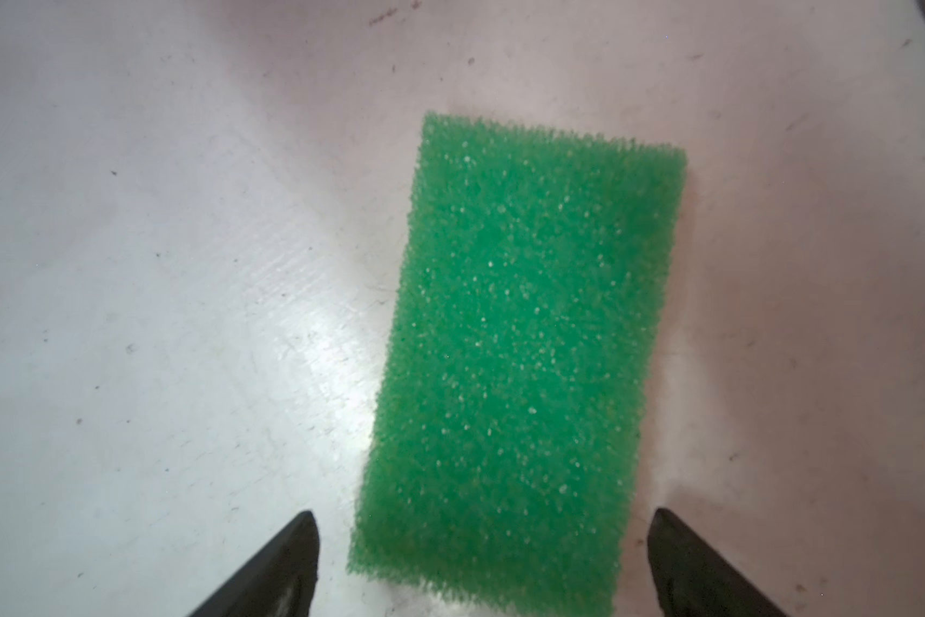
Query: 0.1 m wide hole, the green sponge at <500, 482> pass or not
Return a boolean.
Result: True
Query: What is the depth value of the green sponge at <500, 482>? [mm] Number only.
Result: 109
